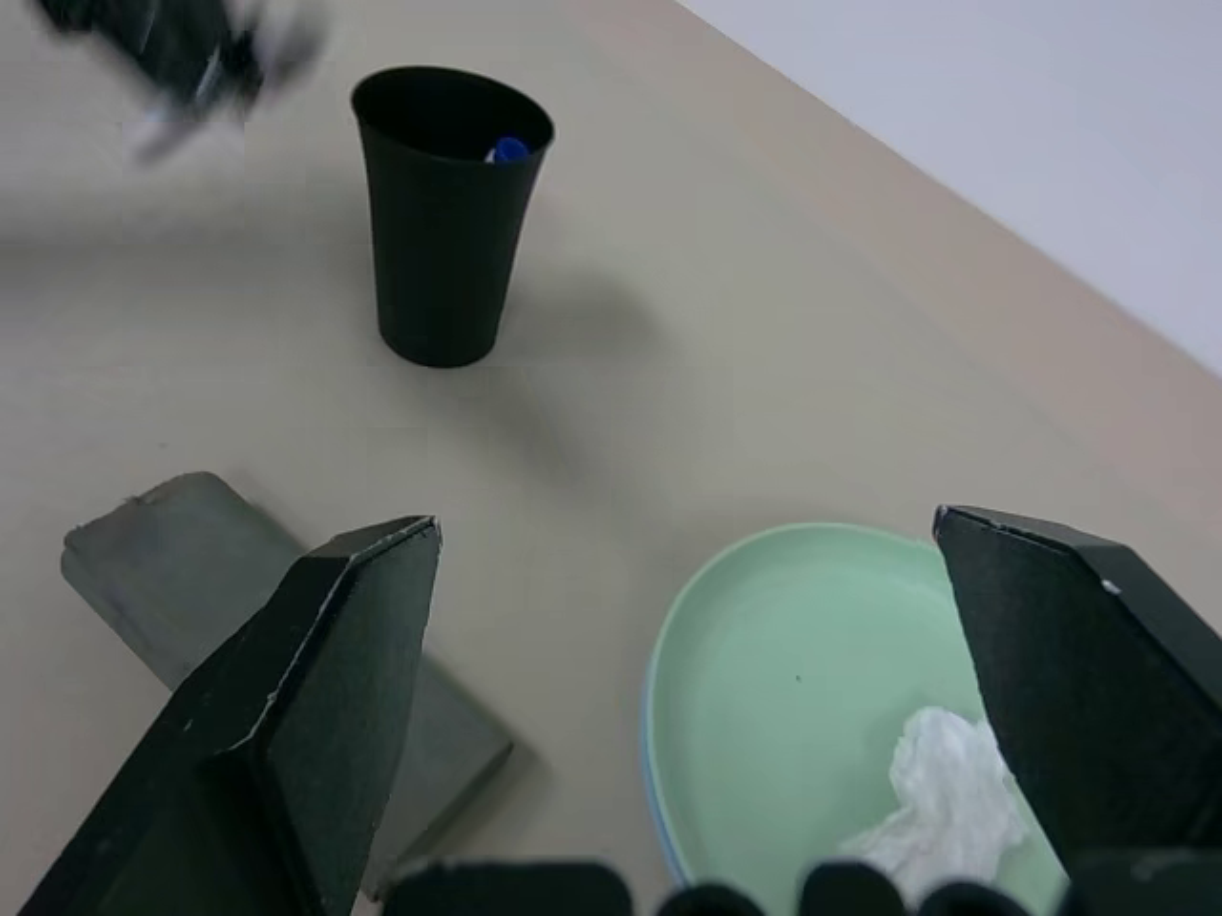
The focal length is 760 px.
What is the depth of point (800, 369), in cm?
43.3
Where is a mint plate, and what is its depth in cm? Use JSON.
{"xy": [804, 668], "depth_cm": 29.1}
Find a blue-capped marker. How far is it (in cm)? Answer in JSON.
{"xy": [506, 147], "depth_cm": 32.2}
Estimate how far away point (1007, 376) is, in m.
0.486
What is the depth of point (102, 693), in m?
0.238
